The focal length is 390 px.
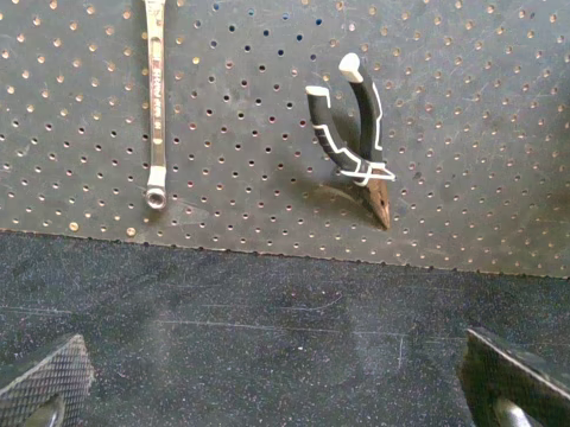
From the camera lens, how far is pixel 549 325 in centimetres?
35.2

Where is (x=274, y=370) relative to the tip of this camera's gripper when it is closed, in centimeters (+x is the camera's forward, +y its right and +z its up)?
(16.9, -0.2, -7.3)

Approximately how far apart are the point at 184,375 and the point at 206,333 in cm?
3.7

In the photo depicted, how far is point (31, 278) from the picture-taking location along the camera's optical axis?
0.299 m

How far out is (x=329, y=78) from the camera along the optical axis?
31.1 centimetres

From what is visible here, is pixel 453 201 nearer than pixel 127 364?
No

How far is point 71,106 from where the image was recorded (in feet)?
0.985

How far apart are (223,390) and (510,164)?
31.0 centimetres

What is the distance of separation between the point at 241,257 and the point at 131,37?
0.678 ft

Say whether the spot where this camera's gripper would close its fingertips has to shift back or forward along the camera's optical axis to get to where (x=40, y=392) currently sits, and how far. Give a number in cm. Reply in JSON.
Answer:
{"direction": "back", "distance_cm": 2.2}

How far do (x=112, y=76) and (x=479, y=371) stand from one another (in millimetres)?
308

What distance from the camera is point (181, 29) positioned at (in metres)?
0.285

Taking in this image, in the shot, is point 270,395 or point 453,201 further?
point 453,201

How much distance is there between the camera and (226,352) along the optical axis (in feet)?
0.888

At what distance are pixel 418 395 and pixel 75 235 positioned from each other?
0.317m

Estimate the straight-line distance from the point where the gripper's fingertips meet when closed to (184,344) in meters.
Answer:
0.196

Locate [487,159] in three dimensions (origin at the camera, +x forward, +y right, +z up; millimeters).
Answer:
(353, 181, 48)

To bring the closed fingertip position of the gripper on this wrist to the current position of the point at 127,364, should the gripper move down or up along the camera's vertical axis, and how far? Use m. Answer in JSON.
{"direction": "down", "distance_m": 0.065}

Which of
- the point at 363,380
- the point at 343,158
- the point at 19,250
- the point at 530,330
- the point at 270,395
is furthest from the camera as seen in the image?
the point at 530,330

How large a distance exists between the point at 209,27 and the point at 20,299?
250 millimetres

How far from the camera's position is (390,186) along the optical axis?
35.7 centimetres

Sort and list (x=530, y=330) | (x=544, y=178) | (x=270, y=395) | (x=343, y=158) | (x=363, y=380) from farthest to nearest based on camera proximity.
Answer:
1. (x=544, y=178)
2. (x=530, y=330)
3. (x=343, y=158)
4. (x=363, y=380)
5. (x=270, y=395)

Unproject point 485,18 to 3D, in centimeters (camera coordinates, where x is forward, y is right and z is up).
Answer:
(30.2, 15.4, 15.0)

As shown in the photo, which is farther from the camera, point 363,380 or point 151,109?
point 151,109

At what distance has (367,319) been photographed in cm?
32.2

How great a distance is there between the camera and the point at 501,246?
1.296 feet

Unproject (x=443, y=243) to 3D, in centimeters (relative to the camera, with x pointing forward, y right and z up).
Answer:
(38.8, 15.6, -3.0)
